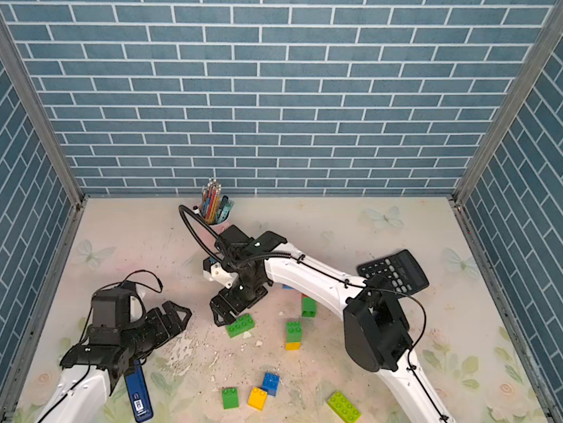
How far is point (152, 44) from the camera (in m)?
0.911
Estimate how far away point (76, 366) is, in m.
0.581
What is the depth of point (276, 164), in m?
1.177
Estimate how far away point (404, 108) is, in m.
1.038
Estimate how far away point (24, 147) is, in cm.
100.2
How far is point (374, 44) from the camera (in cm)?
90.7
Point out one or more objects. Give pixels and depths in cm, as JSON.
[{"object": "small blue lego", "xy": [271, 382], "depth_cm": 83.8}, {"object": "long lime lego brick", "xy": [341, 404], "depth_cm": 83.6}, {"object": "yellow lego", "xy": [257, 398], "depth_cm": 83.7}, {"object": "small green lego", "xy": [230, 394], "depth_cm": 83.8}]
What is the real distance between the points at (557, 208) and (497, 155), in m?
0.284
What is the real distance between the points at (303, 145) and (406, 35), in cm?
36.0
